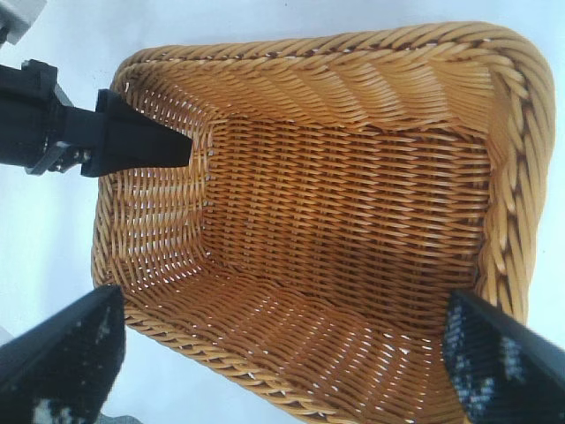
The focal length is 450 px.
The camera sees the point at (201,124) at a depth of 14.5 inches.
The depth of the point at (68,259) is 19.1 inches.
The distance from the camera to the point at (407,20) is 11.3 inches.
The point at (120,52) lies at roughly 17.6 inches from the camera.
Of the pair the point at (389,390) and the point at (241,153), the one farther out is the point at (241,153).
